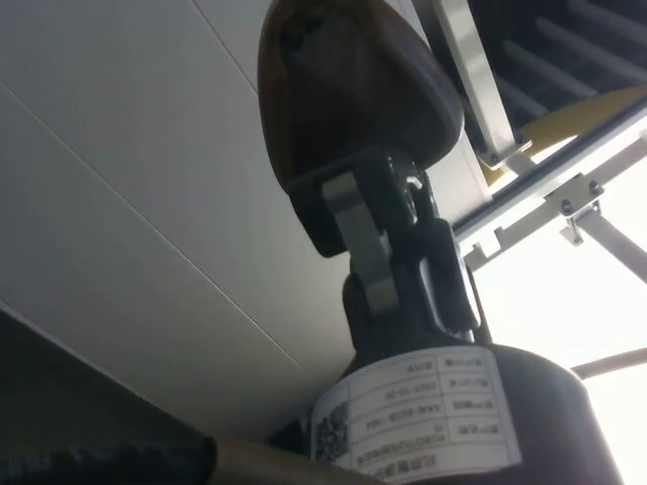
(1) Check whether the distance from the camera to the spot at pixel (335, 288) is below 100cm.
A: No
B: Yes
Solution: A
(2) What's the z-distance of the spot at pixel (255, 346) from the camera?
A: 203cm
B: 124cm
C: 75cm
Solution: A
(3) What depth does the camera see the spot at pixel (157, 409) at?
A: 585cm
B: 204cm
C: 120cm
D: 345cm
Solution: B
(4) If I'm looking through this camera, how far away is the spot at pixel (238, 356)?
A: 203cm
B: 361cm
C: 644cm
D: 114cm
Solution: A
(5) the depth at the spot at pixel (111, 254)?
A: 741cm
B: 1578cm
C: 348cm
D: 163cm
Solution: D
(6) Depth of the spot at pixel (253, 245) from the viewer?
A: 599cm
B: 178cm
C: 1099cm
D: 326cm
Solution: B
